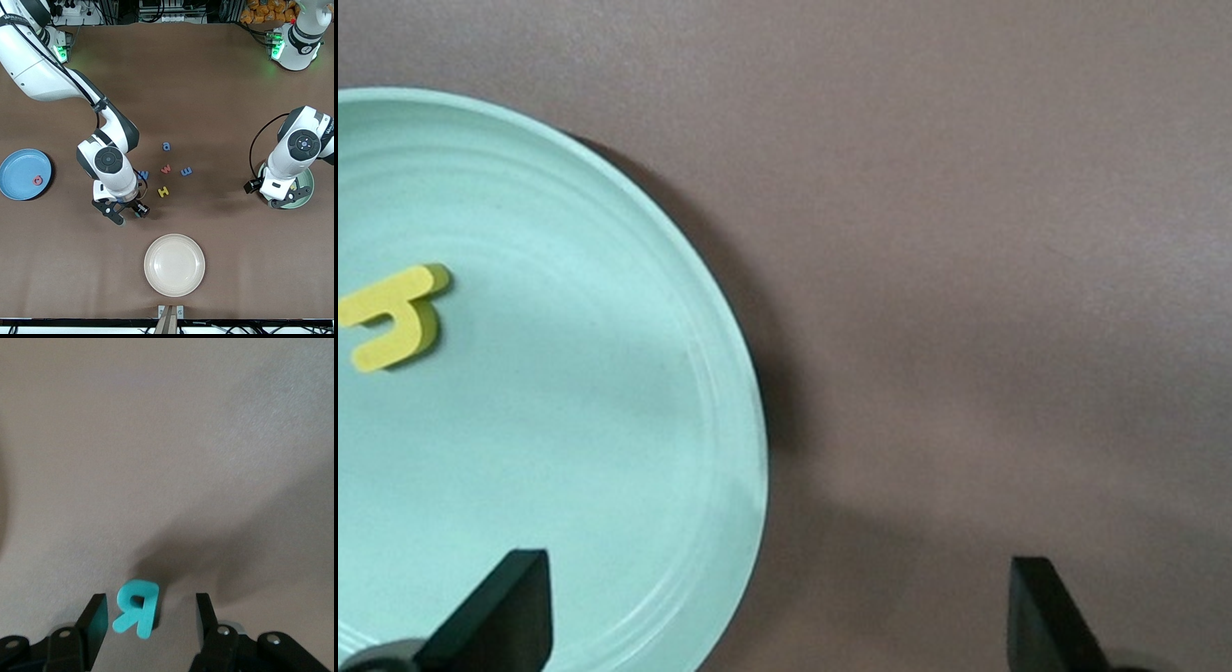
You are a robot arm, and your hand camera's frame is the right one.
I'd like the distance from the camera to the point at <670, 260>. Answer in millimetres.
217
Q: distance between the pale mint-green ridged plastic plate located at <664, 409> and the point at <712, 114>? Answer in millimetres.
88
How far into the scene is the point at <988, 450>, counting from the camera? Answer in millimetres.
236
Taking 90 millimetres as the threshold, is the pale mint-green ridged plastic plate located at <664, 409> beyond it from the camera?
yes
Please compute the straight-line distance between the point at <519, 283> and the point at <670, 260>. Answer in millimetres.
50
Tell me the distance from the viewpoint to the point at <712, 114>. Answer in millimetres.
225
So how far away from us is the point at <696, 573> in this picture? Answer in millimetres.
236
